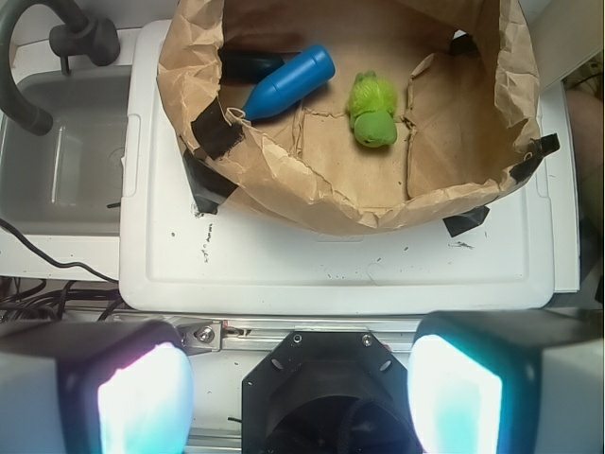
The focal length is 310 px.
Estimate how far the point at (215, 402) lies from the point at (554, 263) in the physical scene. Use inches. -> 13.8
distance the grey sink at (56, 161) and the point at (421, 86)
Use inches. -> 16.0
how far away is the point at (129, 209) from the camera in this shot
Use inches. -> 11.8
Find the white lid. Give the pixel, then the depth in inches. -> (332, 270), 11.3 inches
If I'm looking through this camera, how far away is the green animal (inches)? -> 10.8
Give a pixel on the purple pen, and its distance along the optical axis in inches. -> not in the image
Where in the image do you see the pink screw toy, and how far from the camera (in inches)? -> pink screw toy not visible
